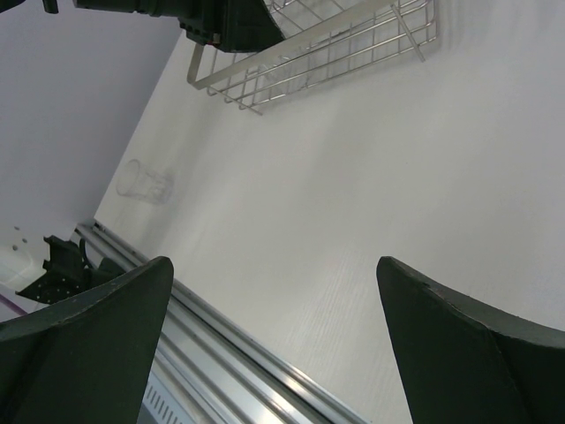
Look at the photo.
The 3D distance between the surface at column 495, row 64 and the surface at column 117, row 226 comes to 66.1 cm.
From the look of it, the surface at column 292, row 232 is 40.9 cm from the camera.
Of the surface at column 495, row 64 and the surface at column 512, row 273, the one nearer the lens is the surface at column 512, row 273.
The depth of the surface at column 240, row 291 is 43.1 cm.
In this photo, of the surface at column 397, row 405 and the surface at column 117, row 226, the more distant one is the surface at column 117, row 226.
From where the picture was taken, the surface at column 491, row 259 is about 27.5 cm away.
